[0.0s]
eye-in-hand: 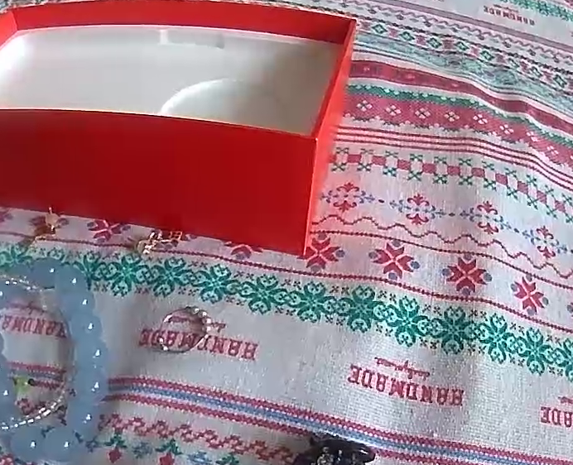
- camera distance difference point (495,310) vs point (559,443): 2.8 cm
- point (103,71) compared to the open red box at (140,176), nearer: the open red box at (140,176)
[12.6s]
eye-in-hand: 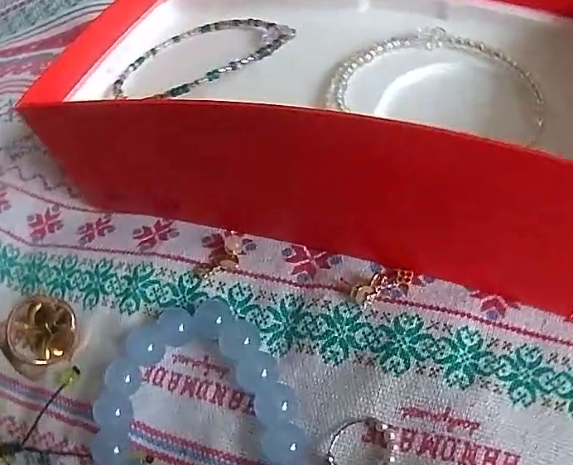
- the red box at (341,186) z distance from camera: 12.7 cm
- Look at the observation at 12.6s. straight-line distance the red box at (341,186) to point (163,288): 6.8 cm
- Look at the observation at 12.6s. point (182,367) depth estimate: 14.1 cm
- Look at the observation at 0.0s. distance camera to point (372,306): 17.4 cm
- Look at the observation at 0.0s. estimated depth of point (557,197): 22.0 cm
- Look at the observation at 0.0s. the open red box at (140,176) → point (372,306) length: 9.3 cm
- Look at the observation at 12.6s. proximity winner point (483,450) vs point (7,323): point (483,450)
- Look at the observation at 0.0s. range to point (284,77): 20.5 cm
